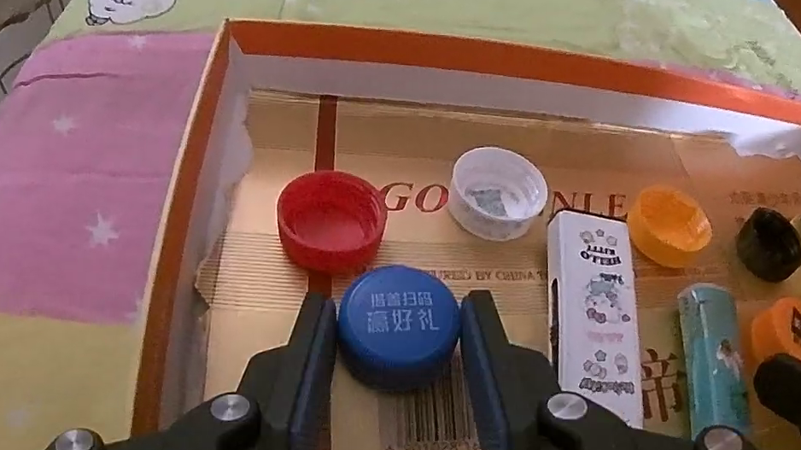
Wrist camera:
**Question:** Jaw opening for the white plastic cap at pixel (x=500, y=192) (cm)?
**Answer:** 3.1

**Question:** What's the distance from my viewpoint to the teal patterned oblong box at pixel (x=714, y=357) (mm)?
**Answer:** 127

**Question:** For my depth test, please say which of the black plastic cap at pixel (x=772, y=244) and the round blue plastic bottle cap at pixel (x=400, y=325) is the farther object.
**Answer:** black plastic cap

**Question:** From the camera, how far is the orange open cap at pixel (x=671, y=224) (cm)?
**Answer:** 16.5

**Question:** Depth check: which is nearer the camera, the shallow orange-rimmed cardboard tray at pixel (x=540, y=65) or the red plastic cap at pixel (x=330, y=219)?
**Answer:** red plastic cap

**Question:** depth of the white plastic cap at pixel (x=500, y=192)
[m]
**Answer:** 0.161

